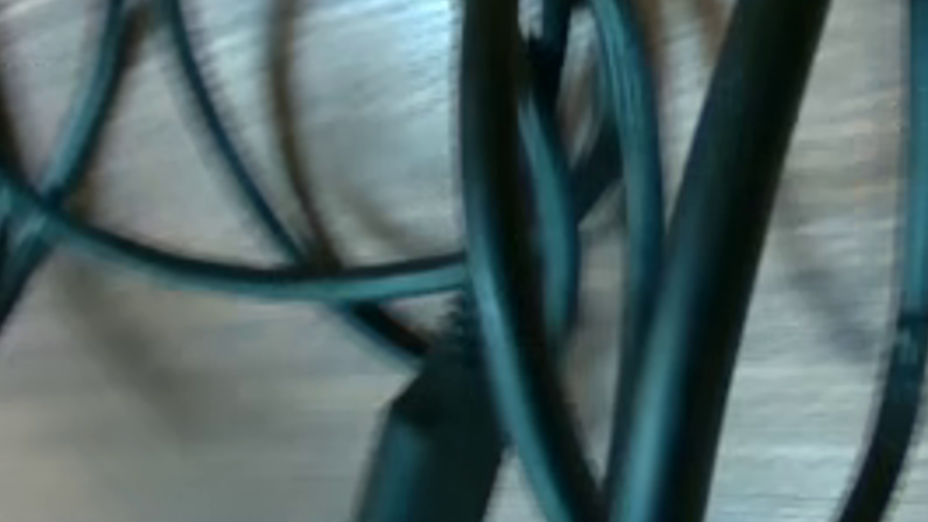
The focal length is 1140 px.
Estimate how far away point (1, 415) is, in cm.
26.6
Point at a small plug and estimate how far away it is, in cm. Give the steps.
Pixel: (439, 446)
Edge pixels: (374, 447), (495, 484)
Apparent span = sqrt((495 - 374)^2 + (484 - 447)^2) = 127 px
True span ≈ 1.9 cm
Distance from the camera = focal length * true span / apparent span = 1140 * 1.9 / 127 = 17.1 cm
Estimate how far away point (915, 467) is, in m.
0.16
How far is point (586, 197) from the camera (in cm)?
16.5
